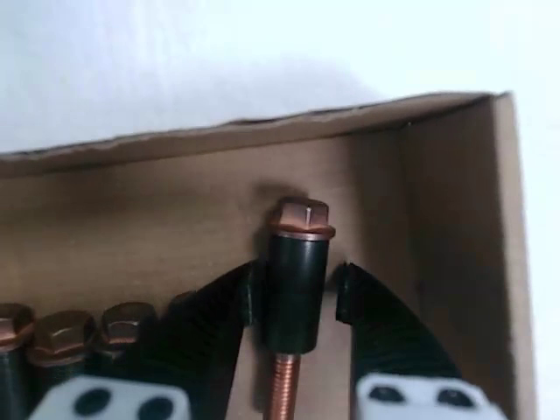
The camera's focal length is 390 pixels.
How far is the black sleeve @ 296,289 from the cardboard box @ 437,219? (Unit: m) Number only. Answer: 0.045
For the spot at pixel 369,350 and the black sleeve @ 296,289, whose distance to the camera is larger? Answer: black sleeve @ 296,289
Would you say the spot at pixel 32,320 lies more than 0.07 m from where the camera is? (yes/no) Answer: Yes.
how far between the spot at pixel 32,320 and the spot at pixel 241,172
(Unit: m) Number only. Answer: 0.081
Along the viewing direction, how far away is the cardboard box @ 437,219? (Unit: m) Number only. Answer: 0.112
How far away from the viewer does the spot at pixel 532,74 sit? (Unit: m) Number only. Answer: 0.124
